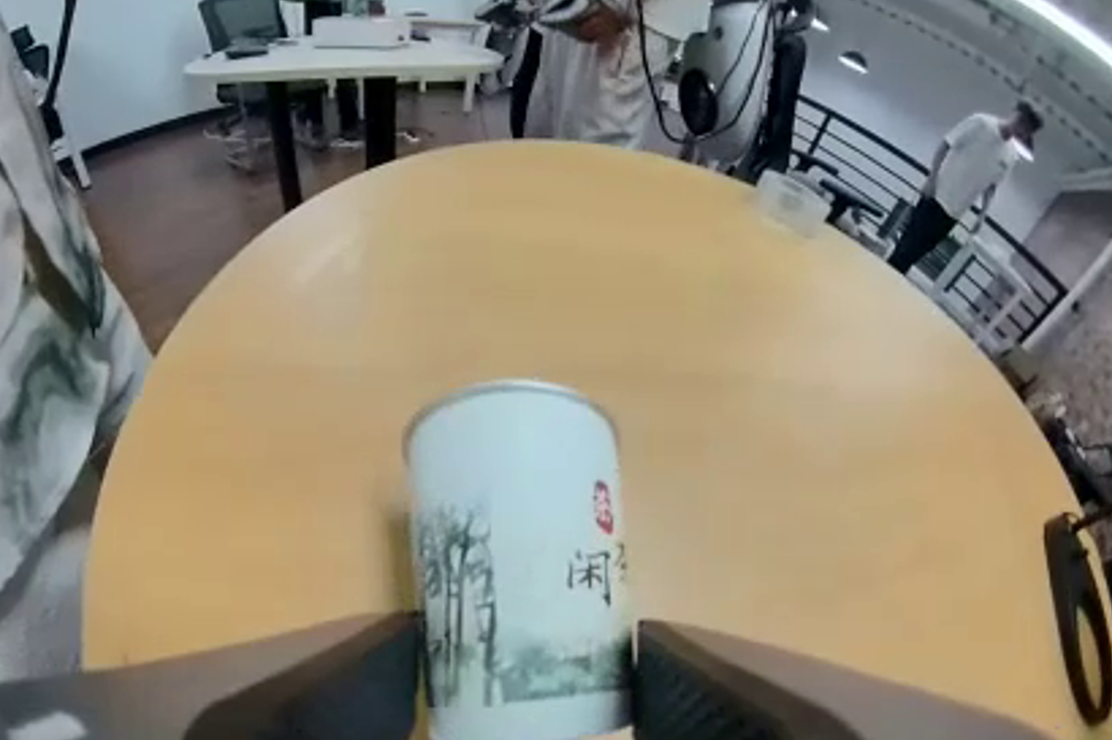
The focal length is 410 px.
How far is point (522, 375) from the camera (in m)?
0.218
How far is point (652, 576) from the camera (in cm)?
16.3
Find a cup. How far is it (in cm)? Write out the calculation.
Pixel: (513, 467)
Edges: (417, 572), (625, 554)
Apparent size = √((625 - 417)² + (572 - 554)²) = 209 px
True size ≈ 5.2 cm
Depth = focal length × true size / apparent size = 410 × 5.2 / 209 = 10.2 cm
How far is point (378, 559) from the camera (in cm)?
14.5
